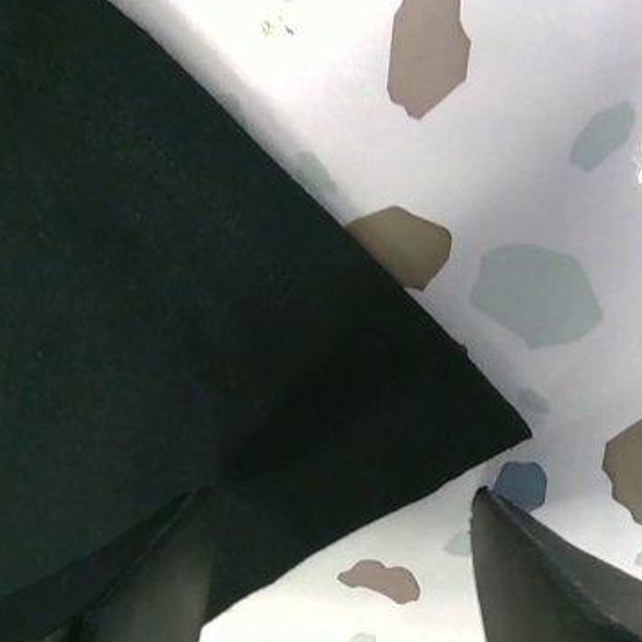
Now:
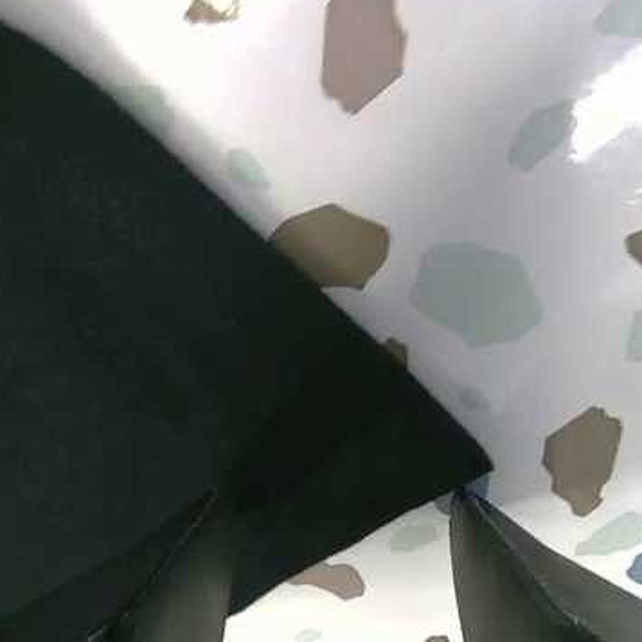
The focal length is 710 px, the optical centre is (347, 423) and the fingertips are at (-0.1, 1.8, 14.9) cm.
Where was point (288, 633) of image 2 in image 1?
[342, 637]
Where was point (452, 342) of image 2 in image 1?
[512, 343]
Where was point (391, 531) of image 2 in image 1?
[442, 534]
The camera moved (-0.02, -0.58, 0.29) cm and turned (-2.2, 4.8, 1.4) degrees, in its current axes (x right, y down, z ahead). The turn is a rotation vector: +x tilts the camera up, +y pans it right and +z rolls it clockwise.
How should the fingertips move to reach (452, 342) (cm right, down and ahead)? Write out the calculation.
Same point in image 1: (512, 343)
Lens distortion: small
Corrected for the turn = (512, 343) rotated by (2.2, -4.8, -1.4) degrees = (449, 313)
Parallax in y = 313 - 342 = -29 px
Pixels from centre = 313 - 423 = -110 px
Depth = (focal length * move down - pixels from centre * move ahead) / parallax = (710 * (-0.58) - (-110) * 0.29) / (-29) = (-411.8 - (-31.9)) / (-29) = -379.9 / (-29) = 13.1 cm
Right of the camera = (x - centre x) * depth / focal length = (452 - 347) * 13.1 / 710 = 1.9 cm
Down from the camera = (y - centre y) * depth / focal length = (342 - 423) * 13.1 / 710 = -1.5 cm
Offset = (right, down, depth) - fingertips = (1.9, -1.5, 13.1) - (-0.1, 1.8, 14.9) = (2.0, -3.3, -1.8) cm
Between the fingers? no
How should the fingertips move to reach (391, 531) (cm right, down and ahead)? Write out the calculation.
Same point in image 1: (442, 534)
Lens distortion: small
Corrected for the turn = (442, 534) rotated by (2.2, -4.8, -1.4) degrees = (384, 504)
Parallax in y = 504 - 531 = -27 px
Pixels from centre = 504 - 423 = 81 px
Depth = (focal length * move down - pixels from centre * move ahead) / parallax = (710 * (-0.58) - 81 * 0.29) / (-27) = (-411.8 - 23.49) / (-27) = -435.29 / (-27) = 16.1 cm
Right of the camera = (x - centre x) * depth / focal length = (391 - 347) * 16.1 / 710 = 1.0 cm
Down from the camera = (y - centre y) * depth / focal length = (531 - 423) * 16.1 / 710 = 2.4 cm
Offset = (right, down, depth) - fingertips = (1.0, 2.4, 16.1) - (-0.1, 1.8, 14.9) = (1.1, 0.6, 1.2) cm
Between the fingers? maybe
